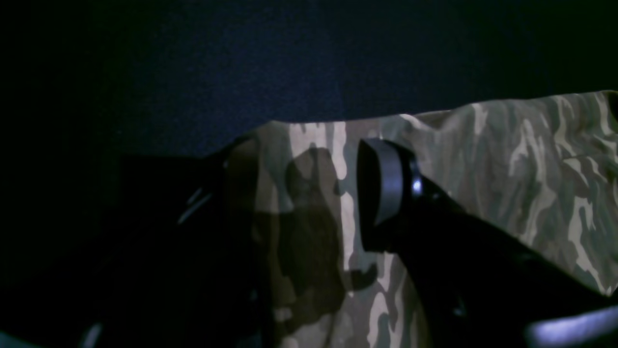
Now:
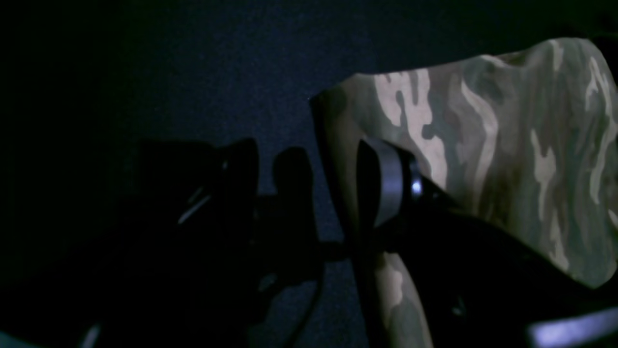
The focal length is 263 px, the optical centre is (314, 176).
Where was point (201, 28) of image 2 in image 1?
[165, 58]
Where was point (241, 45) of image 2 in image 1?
[205, 76]
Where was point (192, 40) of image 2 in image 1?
[155, 69]
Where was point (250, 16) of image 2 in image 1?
[216, 49]
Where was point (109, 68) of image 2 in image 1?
[64, 92]
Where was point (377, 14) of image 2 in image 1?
[342, 54]
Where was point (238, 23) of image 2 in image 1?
[203, 55]
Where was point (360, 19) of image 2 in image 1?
[325, 58]
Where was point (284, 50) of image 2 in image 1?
[248, 83]
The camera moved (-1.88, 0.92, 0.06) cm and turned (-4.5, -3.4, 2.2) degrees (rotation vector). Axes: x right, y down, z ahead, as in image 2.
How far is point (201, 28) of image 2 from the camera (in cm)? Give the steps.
In image 1: (165, 58)
Lens distortion: small
Without the rotation = (165, 58) rotated by (4.5, 3.4, -2.2) degrees = (175, 42)
Shift in x = 175 − 201 = -26 px
Pixels from centre = 175 − 314 = -139 px
Depth = (focal length × move right − pixels from centre × move ahead) ÷ shift = (263 × (-1.88) − (-139) × 0.06) ÷ (-26) = (-494.44 − (-8.34)) ÷ (-26) = -486.1 ÷ (-26) = 18.7 cm
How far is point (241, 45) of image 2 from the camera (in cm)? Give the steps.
In image 1: (205, 76)
Lens distortion: small
Without the rotation = (205, 76) rotated by (4.5, 3.4, -2.2) degrees = (215, 58)
Shift in x = 215 − 241 = -26 px
Pixels from centre = 215 − 314 = -99 px
Depth = (focal length × move right − pixels from centre × move ahead) ÷ shift = (263 × (-1.88) − (-99) × 0.06) ÷ (-26) = (-494.44 − (-5.94)) ÷ (-26) = -488.5 ÷ (-26) = 18.8 cm
